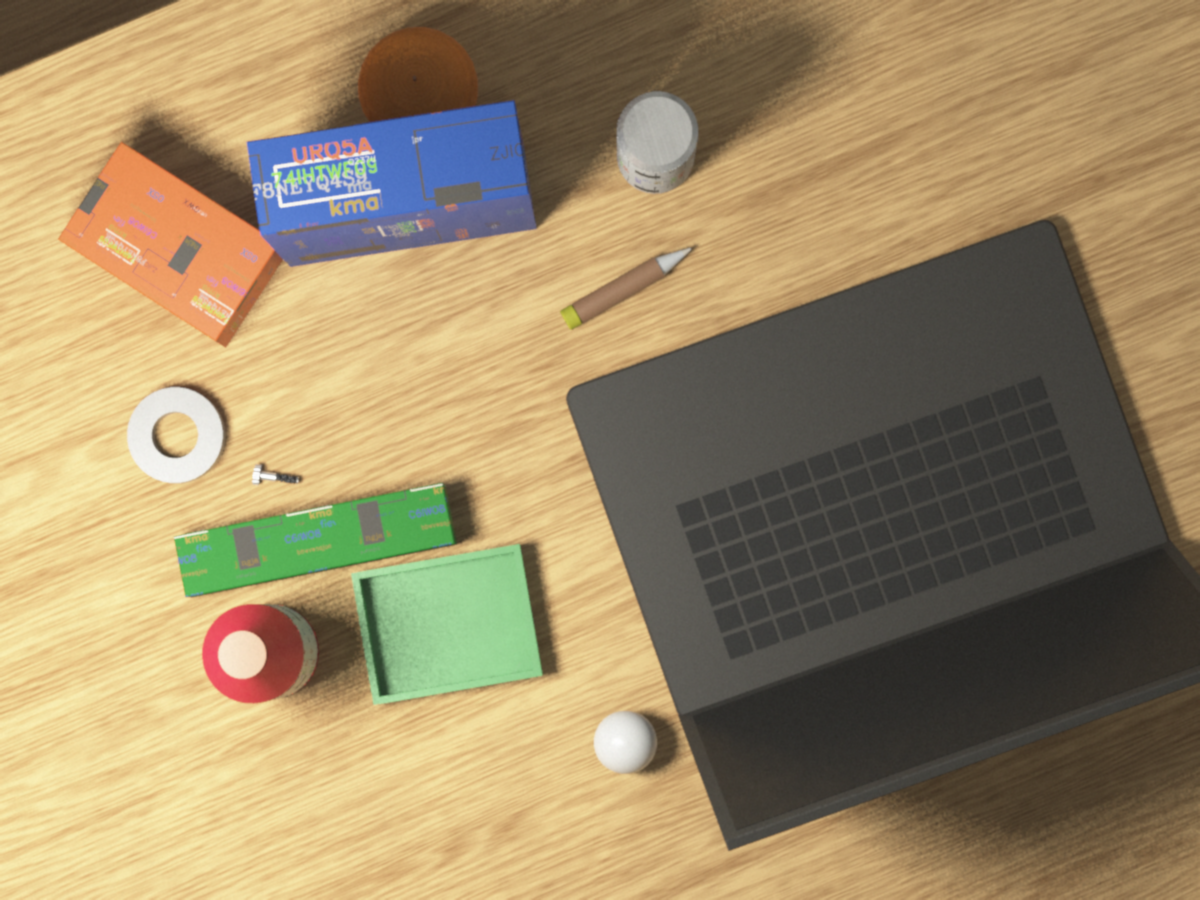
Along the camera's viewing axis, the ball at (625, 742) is 2.52 m out.
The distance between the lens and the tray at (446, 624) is 2.57 m.
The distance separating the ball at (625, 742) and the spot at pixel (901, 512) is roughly 0.25 m.
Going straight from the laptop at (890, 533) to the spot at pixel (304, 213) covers 0.48 m.
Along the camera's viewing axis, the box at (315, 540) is 2.53 m out.
